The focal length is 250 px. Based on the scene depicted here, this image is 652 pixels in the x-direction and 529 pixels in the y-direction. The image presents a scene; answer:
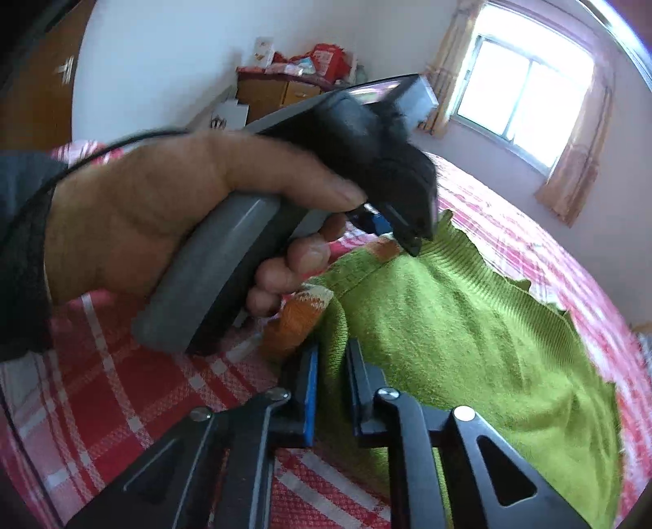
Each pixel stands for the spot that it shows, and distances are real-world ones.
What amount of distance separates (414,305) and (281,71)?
5.140 feet

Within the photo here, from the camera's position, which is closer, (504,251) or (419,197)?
(419,197)

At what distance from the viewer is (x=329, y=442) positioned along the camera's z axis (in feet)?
0.314

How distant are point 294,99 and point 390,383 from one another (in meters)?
1.649

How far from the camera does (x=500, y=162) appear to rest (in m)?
1.472

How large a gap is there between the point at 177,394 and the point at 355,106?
145 millimetres

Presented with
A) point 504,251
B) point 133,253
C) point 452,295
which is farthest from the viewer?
point 504,251

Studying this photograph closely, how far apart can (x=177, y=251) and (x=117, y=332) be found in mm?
74

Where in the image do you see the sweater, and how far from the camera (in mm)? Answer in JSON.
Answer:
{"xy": [469, 334], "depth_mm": 151}

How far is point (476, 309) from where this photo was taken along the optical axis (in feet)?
0.569

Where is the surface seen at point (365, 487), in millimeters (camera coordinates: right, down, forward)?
(17, 95, 84)

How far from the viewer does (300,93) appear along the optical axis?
4.058ft

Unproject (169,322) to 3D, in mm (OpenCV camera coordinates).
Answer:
(-59, 15, 77)

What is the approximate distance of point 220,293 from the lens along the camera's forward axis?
9.0 cm

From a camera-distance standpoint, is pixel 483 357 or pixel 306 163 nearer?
pixel 306 163

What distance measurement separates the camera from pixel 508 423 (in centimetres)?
10.2

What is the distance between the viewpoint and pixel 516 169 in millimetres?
1408

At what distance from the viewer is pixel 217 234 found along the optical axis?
0.084 meters
